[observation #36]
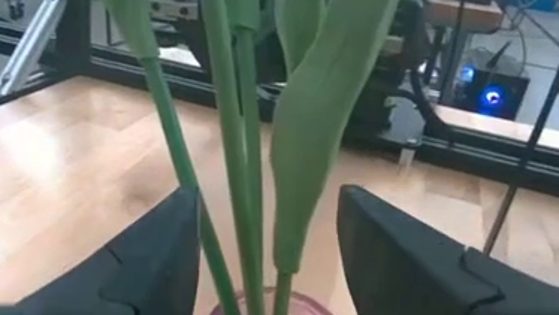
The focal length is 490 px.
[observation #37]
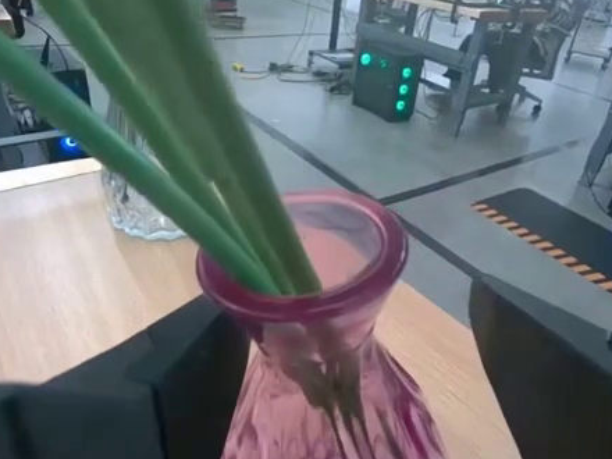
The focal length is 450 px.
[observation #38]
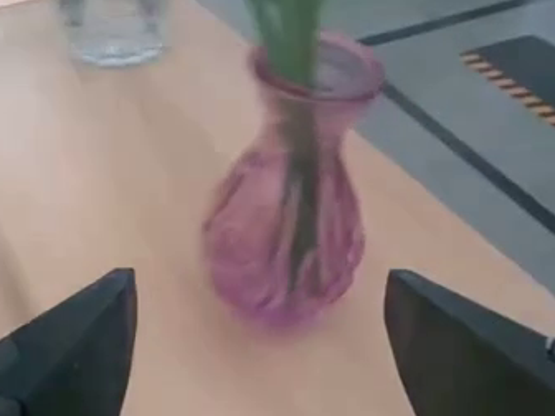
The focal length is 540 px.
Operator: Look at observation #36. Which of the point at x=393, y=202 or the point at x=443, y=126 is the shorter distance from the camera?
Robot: point at x=393, y=202
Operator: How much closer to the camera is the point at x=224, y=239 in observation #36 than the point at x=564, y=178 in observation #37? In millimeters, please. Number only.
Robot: 2366
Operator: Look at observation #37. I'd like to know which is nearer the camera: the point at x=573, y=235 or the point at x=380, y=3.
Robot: point at x=573, y=235
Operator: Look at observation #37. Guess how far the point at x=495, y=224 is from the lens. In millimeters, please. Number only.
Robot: 2213
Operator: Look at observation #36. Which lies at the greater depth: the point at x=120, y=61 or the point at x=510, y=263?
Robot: point at x=120, y=61
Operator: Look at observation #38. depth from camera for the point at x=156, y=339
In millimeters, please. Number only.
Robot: 208
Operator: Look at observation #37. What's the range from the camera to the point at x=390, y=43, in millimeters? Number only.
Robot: 3368
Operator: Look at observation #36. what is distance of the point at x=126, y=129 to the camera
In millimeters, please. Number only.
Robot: 468
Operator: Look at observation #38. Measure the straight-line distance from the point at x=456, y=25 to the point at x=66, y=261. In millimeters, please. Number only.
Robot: 2666
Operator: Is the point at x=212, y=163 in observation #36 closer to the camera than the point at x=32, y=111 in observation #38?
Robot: no
